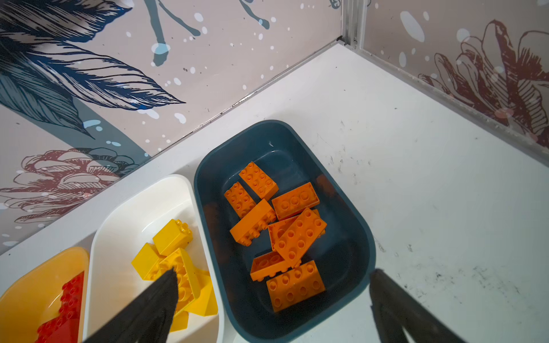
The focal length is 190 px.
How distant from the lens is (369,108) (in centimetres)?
34.3

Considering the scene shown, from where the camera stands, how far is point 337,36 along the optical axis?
19.23 inches

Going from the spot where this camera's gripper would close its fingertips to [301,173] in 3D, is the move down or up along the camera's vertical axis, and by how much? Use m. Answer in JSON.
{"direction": "up", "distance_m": 0.044}

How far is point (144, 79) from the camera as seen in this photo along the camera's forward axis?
36.9 cm

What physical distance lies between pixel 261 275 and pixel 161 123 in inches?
14.94

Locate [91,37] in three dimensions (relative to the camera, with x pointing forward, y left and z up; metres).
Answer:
(0.302, 0.286, 0.195)

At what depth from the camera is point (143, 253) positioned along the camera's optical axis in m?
0.283

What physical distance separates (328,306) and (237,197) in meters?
0.189

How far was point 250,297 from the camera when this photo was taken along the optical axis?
9.41 inches

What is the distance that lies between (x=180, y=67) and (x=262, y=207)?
315 millimetres

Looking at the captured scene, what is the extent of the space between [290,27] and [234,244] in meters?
0.432

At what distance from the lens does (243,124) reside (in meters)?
0.410

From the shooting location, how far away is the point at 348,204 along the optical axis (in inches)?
8.18

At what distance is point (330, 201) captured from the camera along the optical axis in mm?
252

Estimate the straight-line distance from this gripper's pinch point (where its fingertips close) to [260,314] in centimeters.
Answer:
17.8

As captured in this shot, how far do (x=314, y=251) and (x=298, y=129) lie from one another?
0.203m

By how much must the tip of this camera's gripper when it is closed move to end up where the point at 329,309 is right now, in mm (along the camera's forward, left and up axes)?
(75, -50, -65)

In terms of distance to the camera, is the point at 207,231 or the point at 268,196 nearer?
the point at 207,231

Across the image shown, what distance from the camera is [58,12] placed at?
0.895 ft

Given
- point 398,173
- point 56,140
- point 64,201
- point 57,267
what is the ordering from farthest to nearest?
point 64,201, point 56,140, point 57,267, point 398,173

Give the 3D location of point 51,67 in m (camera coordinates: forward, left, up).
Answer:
(0.303, 0.351, 0.151)

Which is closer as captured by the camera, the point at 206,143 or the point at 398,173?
the point at 398,173

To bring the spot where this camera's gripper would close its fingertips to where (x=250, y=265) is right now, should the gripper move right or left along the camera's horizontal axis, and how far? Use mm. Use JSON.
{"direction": "left", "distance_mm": 32}

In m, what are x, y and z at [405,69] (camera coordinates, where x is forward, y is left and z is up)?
(0.417, -0.287, 0.202)

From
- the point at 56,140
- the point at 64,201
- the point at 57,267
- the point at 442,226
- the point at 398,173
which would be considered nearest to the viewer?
the point at 442,226

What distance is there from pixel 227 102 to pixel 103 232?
1.095ft

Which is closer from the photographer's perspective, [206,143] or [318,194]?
[318,194]
